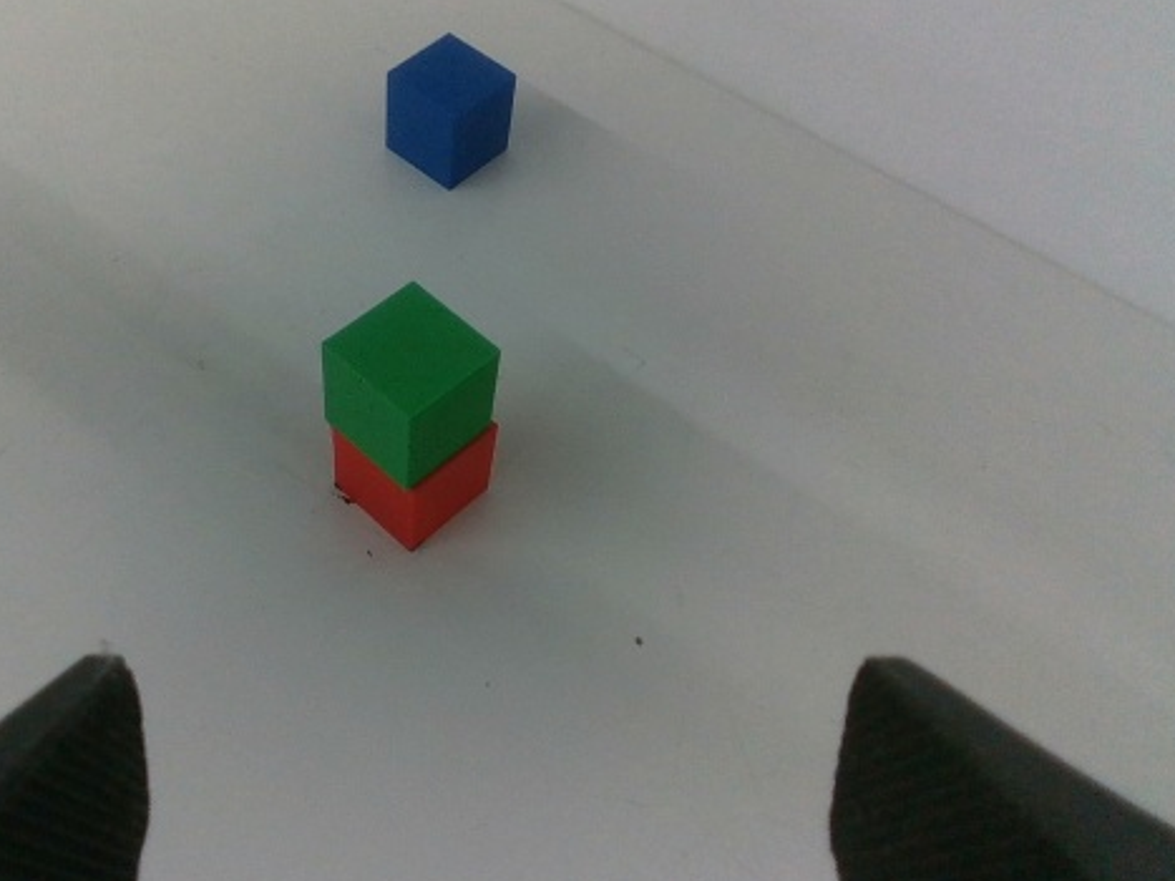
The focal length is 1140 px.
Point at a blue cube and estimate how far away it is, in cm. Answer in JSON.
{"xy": [451, 106], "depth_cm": 57.8}
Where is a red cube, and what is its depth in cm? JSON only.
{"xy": [423, 509], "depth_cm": 48.2}
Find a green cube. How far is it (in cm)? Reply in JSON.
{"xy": [408, 376], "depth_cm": 42.7}
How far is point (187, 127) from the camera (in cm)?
63.5
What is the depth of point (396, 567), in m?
0.493
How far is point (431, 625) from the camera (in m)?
0.479
